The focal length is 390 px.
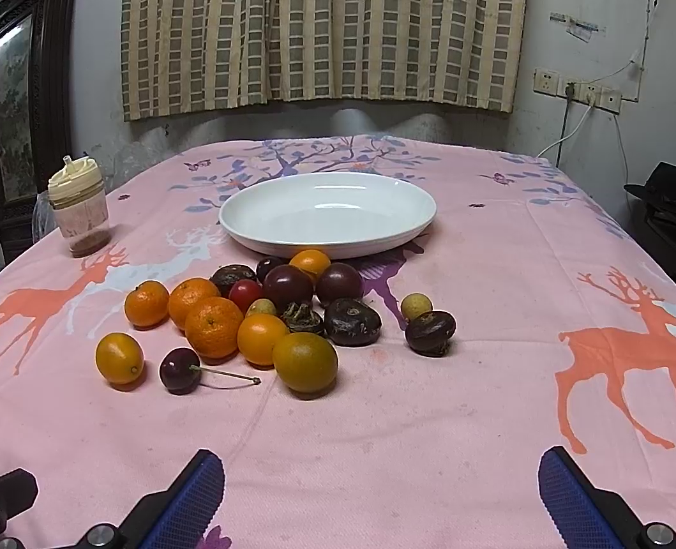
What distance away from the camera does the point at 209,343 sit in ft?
0.857

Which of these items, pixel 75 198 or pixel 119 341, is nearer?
pixel 119 341

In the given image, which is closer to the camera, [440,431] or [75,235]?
[440,431]

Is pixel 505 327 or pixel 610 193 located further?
pixel 610 193

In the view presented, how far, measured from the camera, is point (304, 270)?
337 millimetres

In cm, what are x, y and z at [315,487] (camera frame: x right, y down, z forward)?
(-1.3, 10.3, 17.2)

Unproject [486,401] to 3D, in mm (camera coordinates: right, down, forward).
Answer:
(92, 78, 224)

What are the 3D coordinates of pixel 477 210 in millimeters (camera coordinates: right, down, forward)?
(194, -94, 528)

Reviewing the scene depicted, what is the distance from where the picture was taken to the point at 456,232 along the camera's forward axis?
45.9 centimetres

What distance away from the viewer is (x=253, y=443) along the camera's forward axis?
0.202 metres

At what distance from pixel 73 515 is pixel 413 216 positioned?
0.448 m

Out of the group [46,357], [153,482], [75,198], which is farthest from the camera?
[75,198]

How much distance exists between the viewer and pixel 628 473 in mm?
162

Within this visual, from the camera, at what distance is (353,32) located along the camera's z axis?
114.6cm

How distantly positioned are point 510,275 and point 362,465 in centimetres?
26.2

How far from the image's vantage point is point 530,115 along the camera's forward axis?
1.179 metres

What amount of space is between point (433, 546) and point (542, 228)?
1.453 ft

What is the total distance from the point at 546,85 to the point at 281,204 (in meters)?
1.131

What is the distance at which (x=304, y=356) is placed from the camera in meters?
0.231

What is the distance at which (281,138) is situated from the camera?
1.376 metres

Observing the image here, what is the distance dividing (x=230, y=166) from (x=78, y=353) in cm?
54.6

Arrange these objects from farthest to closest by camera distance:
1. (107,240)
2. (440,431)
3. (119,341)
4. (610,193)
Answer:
(610,193), (107,240), (119,341), (440,431)

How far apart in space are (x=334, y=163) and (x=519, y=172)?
0.373 m
